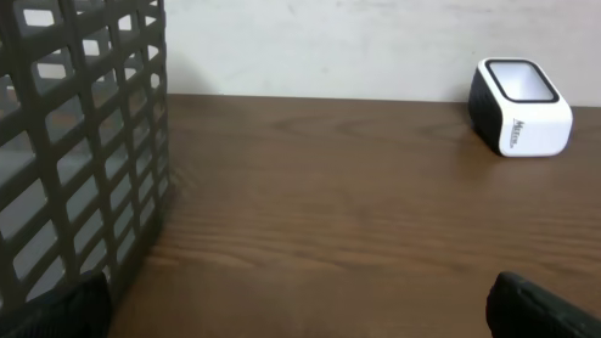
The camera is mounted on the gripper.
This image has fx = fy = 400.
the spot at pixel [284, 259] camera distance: 332mm
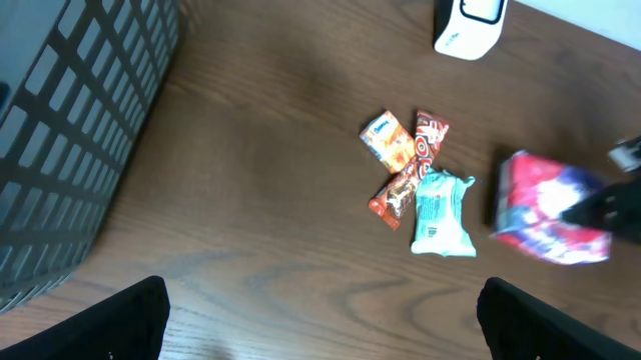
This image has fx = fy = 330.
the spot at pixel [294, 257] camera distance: 413mm
